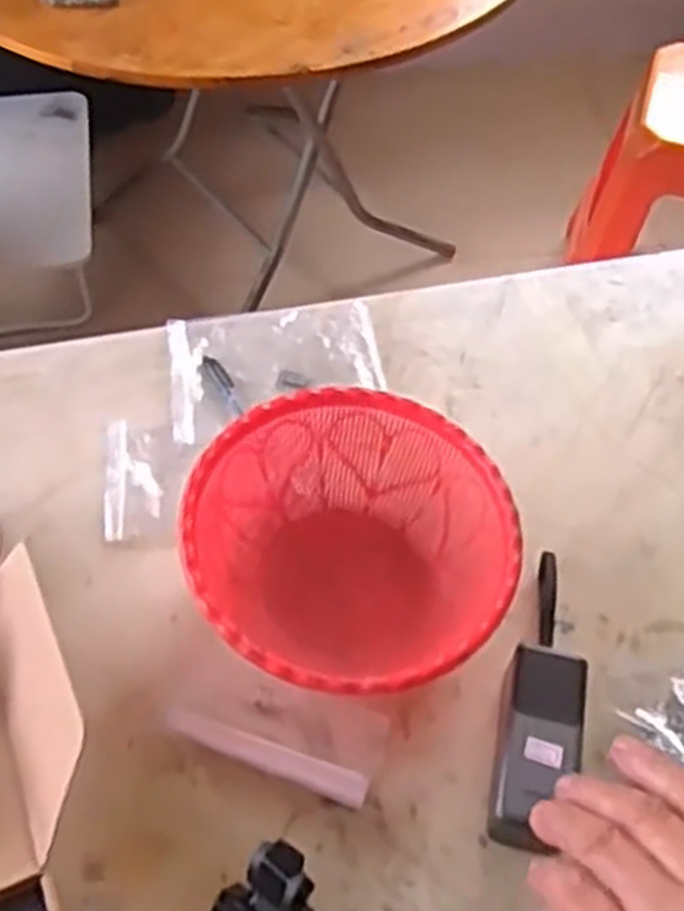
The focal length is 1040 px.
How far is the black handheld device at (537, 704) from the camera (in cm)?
78.2
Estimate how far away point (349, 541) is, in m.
0.785
